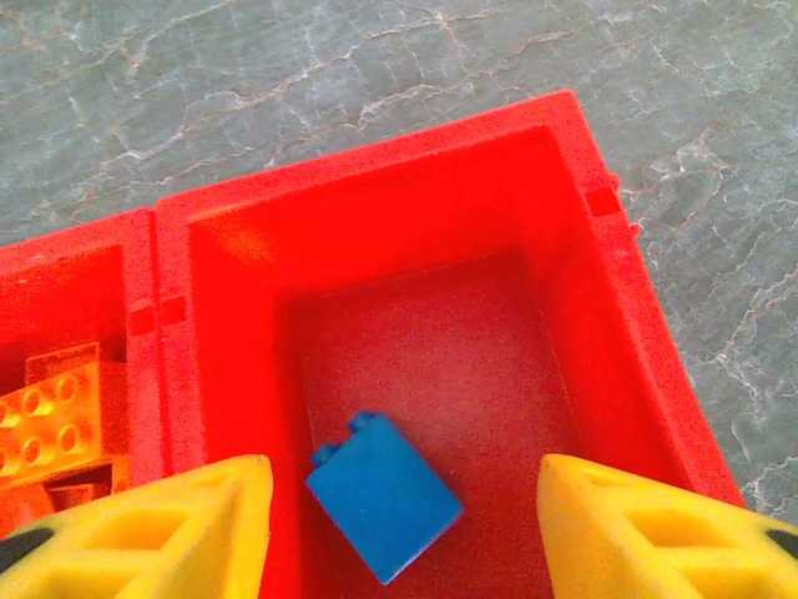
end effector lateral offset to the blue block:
0.6 cm to the left
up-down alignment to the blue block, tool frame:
4.5 cm down
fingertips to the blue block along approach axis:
3.6 cm
